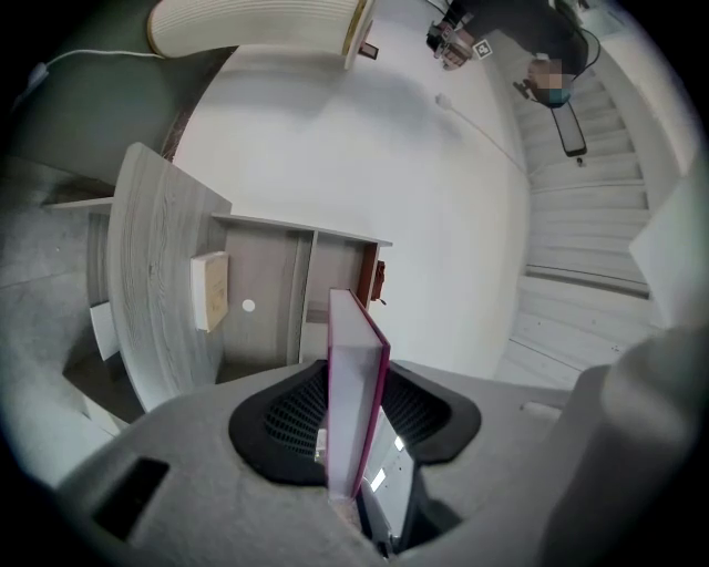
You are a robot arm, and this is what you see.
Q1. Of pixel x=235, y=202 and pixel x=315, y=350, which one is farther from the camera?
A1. Farther: pixel x=315, y=350

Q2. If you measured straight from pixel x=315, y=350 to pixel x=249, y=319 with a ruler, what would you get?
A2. That's roughly 30.2 centimeters.

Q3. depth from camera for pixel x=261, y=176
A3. Somewhere near 53.1 centimeters.

